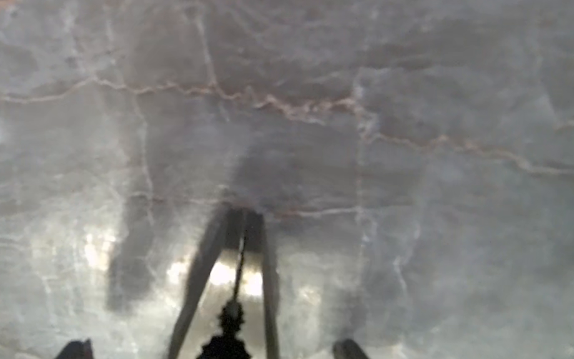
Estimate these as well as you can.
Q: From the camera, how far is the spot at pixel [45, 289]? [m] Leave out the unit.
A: 0.099
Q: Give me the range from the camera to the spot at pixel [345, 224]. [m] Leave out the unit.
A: 0.094
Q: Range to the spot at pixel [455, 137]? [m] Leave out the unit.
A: 0.087
